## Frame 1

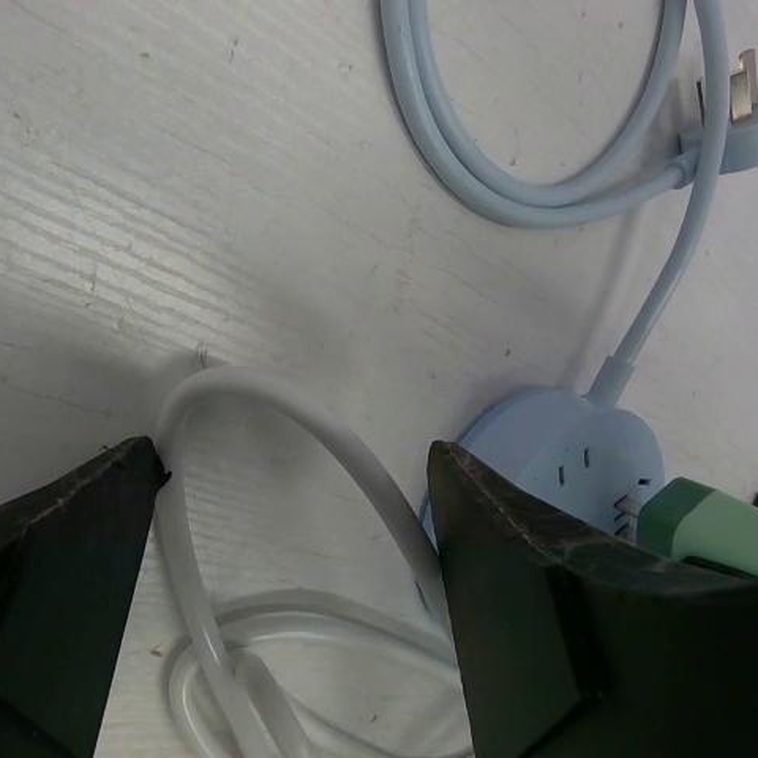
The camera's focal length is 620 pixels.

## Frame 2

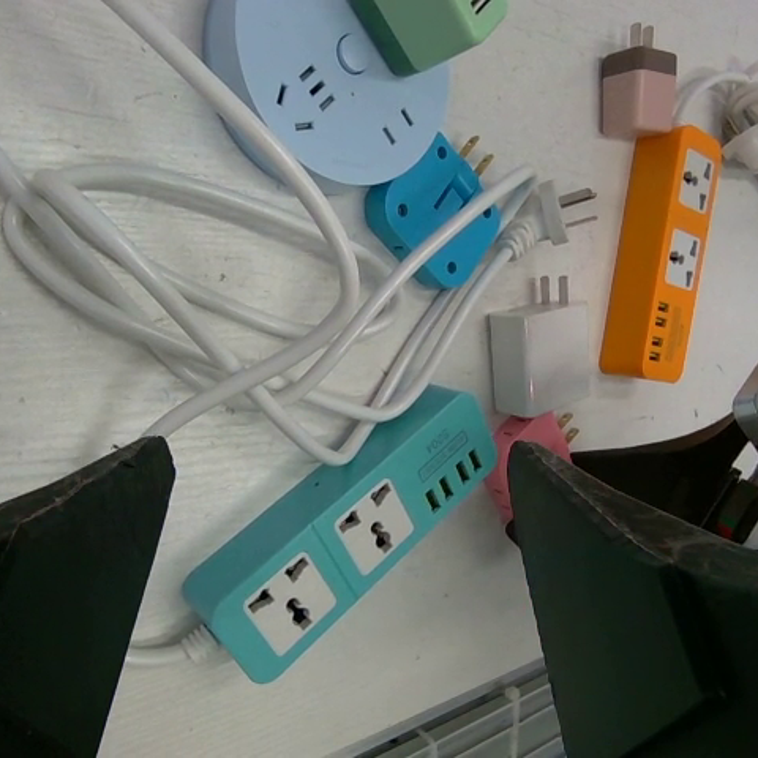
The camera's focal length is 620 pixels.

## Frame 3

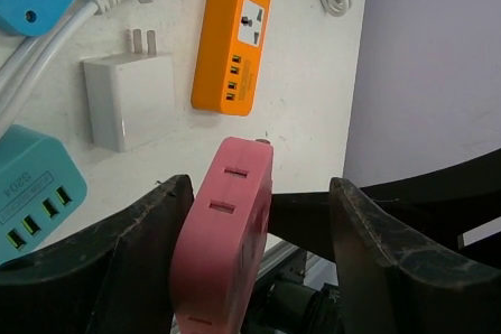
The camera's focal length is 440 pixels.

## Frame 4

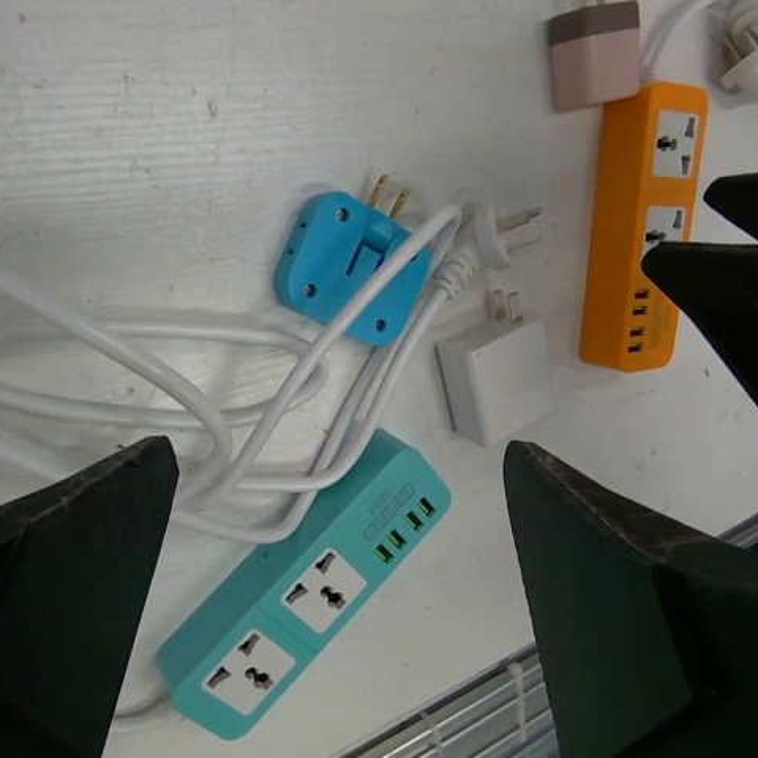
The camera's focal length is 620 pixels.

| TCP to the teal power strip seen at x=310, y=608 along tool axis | 2 cm |
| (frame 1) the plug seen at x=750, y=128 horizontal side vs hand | right |
